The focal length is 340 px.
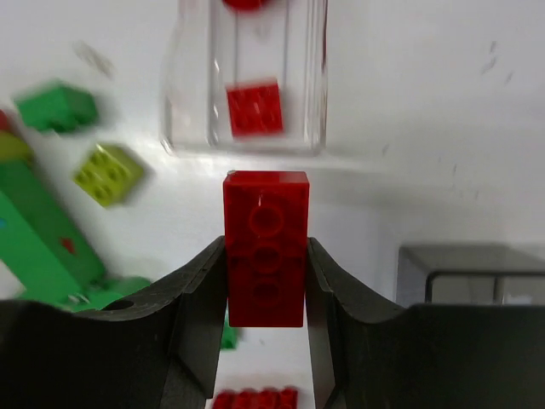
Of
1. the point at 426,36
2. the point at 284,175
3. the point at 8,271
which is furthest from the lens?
the point at 8,271

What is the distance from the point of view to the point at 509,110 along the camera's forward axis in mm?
211

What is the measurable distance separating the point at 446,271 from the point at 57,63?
27.7 centimetres

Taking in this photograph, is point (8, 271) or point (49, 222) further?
point (8, 271)

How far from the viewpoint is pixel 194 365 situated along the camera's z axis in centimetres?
8.5

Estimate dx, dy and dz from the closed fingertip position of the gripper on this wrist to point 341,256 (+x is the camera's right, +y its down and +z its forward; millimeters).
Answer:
(49, 19, 82)

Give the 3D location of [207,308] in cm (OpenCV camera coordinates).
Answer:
(-2.1, 3.1, 9.8)

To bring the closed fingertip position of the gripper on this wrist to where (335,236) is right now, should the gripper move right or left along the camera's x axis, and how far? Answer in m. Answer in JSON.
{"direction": "right", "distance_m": 0.044}

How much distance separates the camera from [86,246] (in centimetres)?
23.6

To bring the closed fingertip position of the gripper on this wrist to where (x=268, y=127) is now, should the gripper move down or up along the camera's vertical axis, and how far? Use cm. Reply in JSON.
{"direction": "up", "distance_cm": 6.3}

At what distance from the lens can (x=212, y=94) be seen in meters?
0.223

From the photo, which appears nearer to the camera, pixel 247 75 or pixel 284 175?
pixel 284 175

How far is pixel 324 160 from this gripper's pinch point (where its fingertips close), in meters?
0.095

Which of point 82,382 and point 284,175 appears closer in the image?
point 82,382

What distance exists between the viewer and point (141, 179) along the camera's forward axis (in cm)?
23.4

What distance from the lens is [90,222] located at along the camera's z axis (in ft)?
0.790

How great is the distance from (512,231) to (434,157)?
7.2 centimetres

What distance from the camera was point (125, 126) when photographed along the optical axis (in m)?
0.230

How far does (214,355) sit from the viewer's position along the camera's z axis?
4.30 inches

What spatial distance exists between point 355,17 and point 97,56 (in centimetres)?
17.4

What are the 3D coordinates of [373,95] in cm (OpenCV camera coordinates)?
(6.1, -6.9, 21.6)

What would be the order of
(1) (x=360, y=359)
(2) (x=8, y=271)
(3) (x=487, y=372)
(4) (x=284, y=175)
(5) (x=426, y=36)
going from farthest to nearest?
1. (2) (x=8, y=271)
2. (5) (x=426, y=36)
3. (4) (x=284, y=175)
4. (1) (x=360, y=359)
5. (3) (x=487, y=372)

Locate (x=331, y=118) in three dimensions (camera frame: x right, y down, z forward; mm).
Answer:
(34, -55, 220)

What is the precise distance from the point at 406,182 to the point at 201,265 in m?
0.162

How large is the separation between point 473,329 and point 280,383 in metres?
0.247

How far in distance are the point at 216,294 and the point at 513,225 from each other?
0.208m

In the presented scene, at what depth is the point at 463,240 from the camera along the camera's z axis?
224 millimetres
